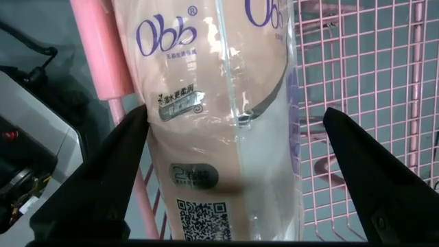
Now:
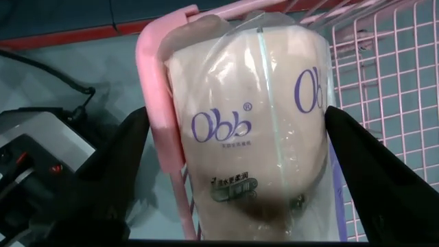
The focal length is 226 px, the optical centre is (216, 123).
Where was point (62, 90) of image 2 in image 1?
[17, 49]
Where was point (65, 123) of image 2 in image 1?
[22, 86]
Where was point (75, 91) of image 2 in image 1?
[32, 52]
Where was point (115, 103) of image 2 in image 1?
[81, 69]
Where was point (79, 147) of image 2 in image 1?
[38, 111]
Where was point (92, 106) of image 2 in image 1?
[53, 69]
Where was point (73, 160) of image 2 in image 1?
[31, 125]
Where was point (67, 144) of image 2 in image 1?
[24, 108]
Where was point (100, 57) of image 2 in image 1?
[63, 15]
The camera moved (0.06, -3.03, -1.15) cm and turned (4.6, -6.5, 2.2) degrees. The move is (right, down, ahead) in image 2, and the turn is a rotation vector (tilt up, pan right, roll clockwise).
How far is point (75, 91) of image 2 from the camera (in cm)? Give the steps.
In image 1: (32, 52)
Lens distortion: small
Corrected for the turn = (32, 52) rotated by (-4.6, 6.5, -2.2) degrees = (72, 82)
Shift in y = 82 - 91 = -9 px, too small to triangulate
Estimated depth: about 81.3 cm
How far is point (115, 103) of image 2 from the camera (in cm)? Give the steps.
In image 1: (81, 69)
Lens distortion: small
Corrected for the turn = (81, 69) rotated by (-4.6, 6.5, -2.2) degrees = (114, 95)
Shift in y = 95 - 103 = -8 px, too small to triangulate
Estimated depth: about 82.7 cm
